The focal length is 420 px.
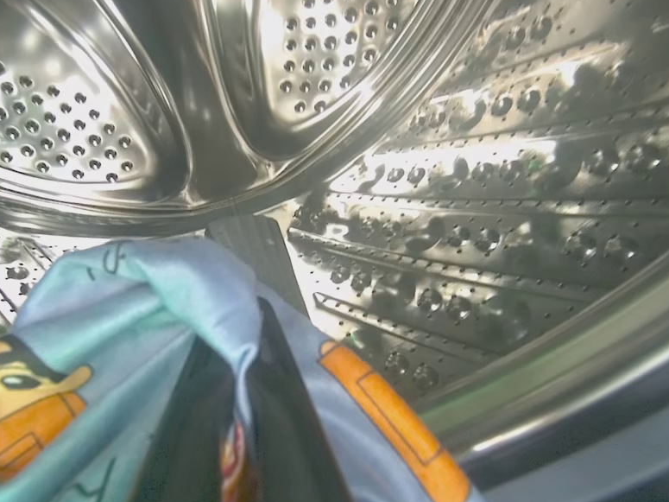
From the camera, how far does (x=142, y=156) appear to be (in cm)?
32.5

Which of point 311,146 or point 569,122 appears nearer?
point 569,122

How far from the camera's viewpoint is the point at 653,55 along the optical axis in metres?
0.220

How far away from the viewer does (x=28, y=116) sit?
274mm

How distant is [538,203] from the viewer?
0.254 m

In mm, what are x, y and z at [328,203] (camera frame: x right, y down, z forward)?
(-6, -39, 351)

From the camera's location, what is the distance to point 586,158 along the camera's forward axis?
0.242 metres

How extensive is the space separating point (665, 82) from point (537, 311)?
0.121 metres

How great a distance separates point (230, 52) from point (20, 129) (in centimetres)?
17.0

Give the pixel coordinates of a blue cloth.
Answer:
(114, 314)

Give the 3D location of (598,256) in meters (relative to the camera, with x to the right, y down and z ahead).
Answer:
(0.123, 0.002, 0.227)

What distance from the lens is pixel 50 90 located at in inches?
10.71

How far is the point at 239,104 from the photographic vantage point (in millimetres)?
317

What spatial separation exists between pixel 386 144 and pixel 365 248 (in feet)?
0.285

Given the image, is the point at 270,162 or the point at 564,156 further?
the point at 270,162

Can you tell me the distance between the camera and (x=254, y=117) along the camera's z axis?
330 mm

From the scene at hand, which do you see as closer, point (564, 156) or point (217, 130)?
point (564, 156)

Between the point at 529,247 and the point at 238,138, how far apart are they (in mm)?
219
